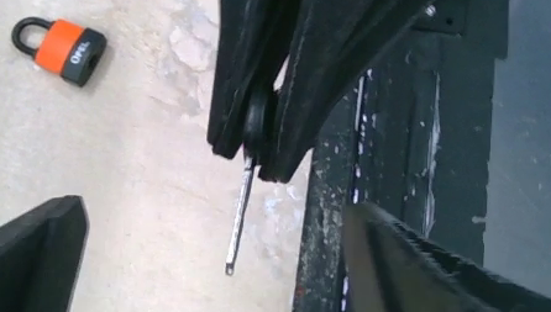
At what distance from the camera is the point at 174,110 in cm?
43.3

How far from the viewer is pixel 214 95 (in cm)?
14.2

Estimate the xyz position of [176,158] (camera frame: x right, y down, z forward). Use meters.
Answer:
(-0.081, 0.002, 0.427)

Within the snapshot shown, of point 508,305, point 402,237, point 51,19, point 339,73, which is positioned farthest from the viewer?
point 51,19

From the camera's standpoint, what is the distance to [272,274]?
1.397 feet

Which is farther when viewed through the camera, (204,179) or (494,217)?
(494,217)

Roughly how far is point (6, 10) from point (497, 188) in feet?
1.440

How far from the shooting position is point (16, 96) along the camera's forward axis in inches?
16.28

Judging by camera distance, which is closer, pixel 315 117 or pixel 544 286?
pixel 315 117

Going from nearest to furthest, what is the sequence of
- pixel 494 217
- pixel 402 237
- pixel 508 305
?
pixel 508 305
pixel 402 237
pixel 494 217

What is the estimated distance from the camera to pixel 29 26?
42.4 cm

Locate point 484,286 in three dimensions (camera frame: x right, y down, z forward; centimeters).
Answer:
(3.4, 2.1, 9.0)

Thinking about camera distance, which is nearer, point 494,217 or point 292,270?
point 292,270

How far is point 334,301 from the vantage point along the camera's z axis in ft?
1.410

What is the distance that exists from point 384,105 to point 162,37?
198 millimetres

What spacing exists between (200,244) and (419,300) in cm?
34.2

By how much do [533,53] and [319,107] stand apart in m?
0.422

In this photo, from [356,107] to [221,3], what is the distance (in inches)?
13.73

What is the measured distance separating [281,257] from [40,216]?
32.2cm

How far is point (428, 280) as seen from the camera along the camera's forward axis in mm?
91

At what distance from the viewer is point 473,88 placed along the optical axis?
1.541 feet

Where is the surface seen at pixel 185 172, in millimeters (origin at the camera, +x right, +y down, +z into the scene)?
(-73, 13, 427)

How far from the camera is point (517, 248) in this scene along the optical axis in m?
0.456
